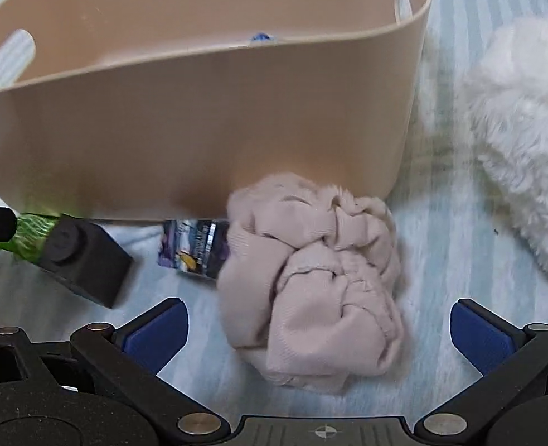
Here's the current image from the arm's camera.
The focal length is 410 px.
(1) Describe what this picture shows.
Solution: A robot gripper is positioned near a crumpled pinkish-beige cloth on a light blue striped fabric surface, with a beige bin, a black block, small shiny printed items and a fluffy white object around it.
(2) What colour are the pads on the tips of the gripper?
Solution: Dark blue
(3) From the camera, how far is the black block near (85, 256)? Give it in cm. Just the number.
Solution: 19.0
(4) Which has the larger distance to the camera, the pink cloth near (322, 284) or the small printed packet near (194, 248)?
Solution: small printed packet
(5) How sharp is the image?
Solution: The image is somewhat soft and grainy, though the main objects are still easy to make out.
